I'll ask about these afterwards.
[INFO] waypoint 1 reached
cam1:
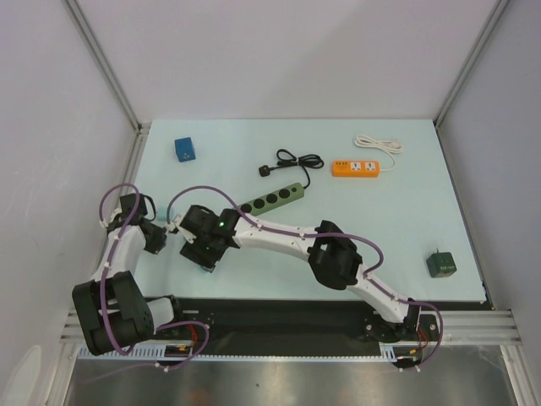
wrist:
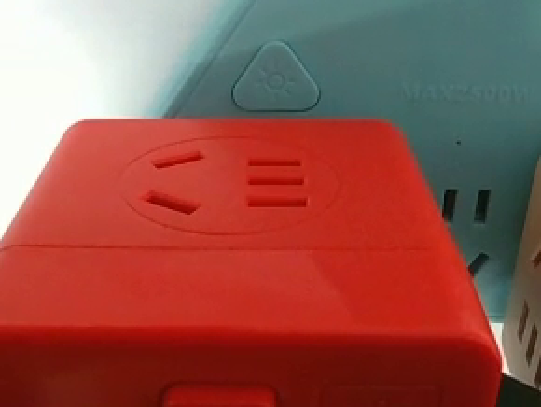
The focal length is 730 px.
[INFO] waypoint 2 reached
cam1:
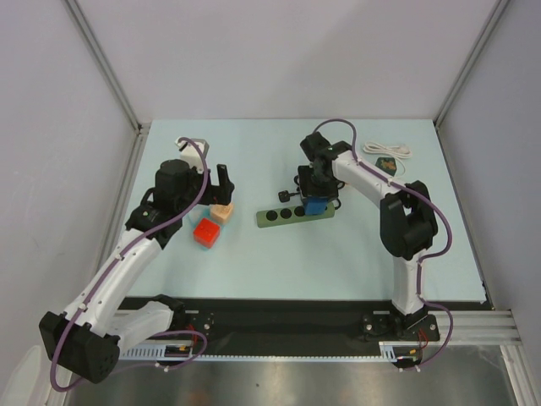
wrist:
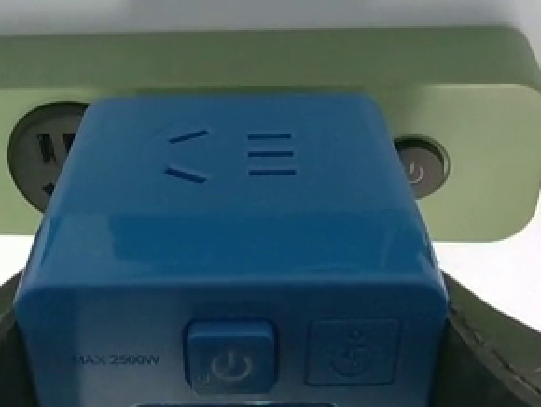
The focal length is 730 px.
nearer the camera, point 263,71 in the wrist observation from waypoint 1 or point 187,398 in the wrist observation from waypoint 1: point 187,398 in the wrist observation from waypoint 1
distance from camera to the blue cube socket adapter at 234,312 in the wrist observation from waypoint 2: 3.8 in
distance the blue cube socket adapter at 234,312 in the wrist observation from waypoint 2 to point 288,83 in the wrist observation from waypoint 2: 2.5 in
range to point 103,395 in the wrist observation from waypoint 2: 4.0 in
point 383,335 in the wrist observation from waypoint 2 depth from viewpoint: 3.9 in
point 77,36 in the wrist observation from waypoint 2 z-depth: 6.6 in
